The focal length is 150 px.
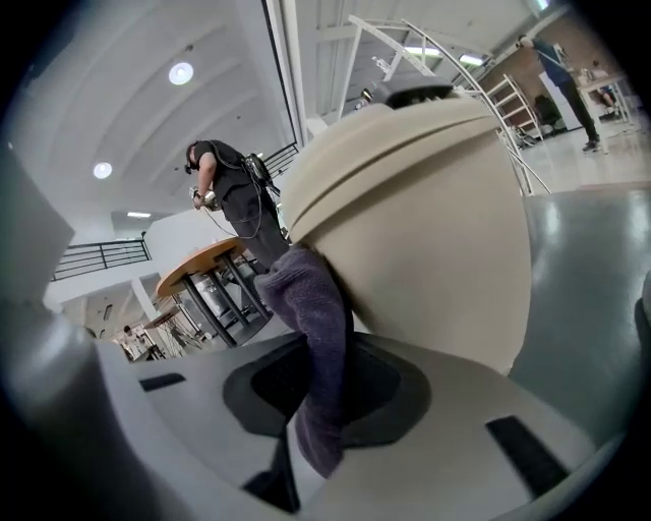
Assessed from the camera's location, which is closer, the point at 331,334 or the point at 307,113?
the point at 331,334

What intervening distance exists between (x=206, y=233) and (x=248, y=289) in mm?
3165

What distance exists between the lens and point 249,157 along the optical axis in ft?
3.134

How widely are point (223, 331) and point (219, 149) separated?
1438mm

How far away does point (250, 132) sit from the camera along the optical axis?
464.6cm

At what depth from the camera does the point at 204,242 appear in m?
3.250

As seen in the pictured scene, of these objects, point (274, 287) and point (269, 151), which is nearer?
point (274, 287)

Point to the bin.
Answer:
(437,254)

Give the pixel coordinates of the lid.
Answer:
(387, 133)

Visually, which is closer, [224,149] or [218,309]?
[224,149]

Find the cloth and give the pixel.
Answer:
(311,305)

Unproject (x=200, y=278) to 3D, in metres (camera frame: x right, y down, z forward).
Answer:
(-1.350, 0.235, 1.364)

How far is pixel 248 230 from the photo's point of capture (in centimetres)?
96.8

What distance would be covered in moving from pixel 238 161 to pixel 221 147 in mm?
209

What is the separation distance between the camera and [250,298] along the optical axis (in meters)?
1.285

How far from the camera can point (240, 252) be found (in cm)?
157.6

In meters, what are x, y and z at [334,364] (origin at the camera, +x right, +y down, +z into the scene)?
(0.004, 0.066, 0.082)

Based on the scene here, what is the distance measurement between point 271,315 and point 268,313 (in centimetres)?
3.6

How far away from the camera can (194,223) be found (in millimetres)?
3206

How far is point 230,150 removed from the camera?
904mm
